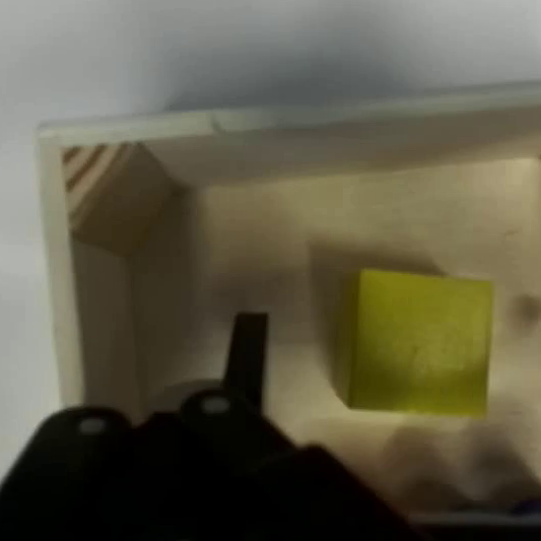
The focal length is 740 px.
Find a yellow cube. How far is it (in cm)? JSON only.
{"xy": [415, 322], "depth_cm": 16.1}
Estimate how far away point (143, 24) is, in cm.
19.3
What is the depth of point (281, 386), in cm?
18.9
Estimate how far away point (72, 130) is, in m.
0.129
